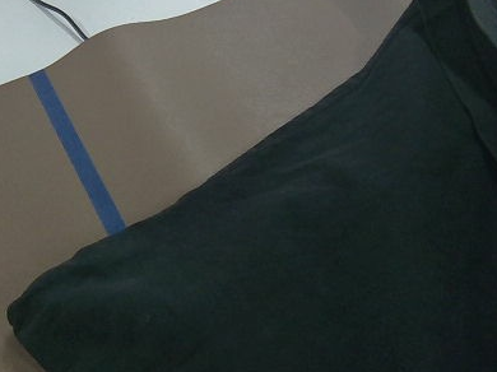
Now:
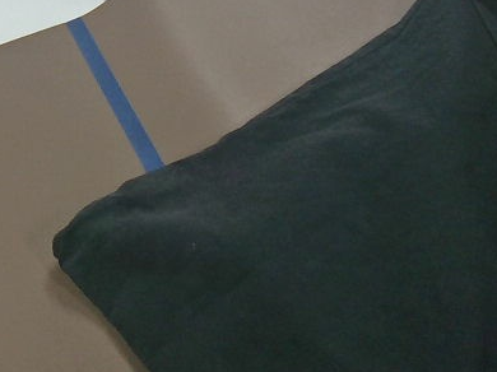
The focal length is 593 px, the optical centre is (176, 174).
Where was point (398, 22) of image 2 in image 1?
[361, 70]
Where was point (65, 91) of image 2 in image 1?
[26, 148]
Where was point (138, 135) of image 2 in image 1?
[98, 194]
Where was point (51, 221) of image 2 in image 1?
[9, 286]
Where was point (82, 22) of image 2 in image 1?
[45, 75]
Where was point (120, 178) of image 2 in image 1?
[79, 240]
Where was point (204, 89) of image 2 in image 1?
[166, 144]
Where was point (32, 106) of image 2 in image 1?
out of view
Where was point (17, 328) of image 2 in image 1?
out of view
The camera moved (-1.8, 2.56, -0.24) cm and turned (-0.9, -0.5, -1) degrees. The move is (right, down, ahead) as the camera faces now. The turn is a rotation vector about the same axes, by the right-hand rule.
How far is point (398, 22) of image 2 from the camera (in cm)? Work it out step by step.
In image 1: (361, 70)
Lens distortion: small
Without the rotation = (361, 70) rotated by (0.9, 0.5, 1) degrees = (369, 63)
Shift in y = 63 - 22 = 41 px
Pixels from centre = 63 - 174 = -111 px
Depth = (focal length × move down - pixels from centre × move ahead) / shift = (593 × 2.56 - (-111) × (-0.24)) / 41 = (1518.08 - 26.64) / 41 = 1491.44 / 41 = 36.4 cm
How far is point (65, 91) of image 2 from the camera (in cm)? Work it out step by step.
In image 1: (26, 148)
Lens distortion: small
Without the rotation = (26, 148) rotated by (0.9, 0.5, 1) degrees = (32, 136)
Shift in y = 136 - 91 = 45 px
Pixels from centre = 136 - 174 = -38 px
Depth = (focal length × move down - pixels from centre × move ahead) / shift = (593 × 2.56 - (-38) × (-0.24)) / 45 = (1518.08 - 9.12) / 45 = 1508.96 / 45 = 33.5 cm
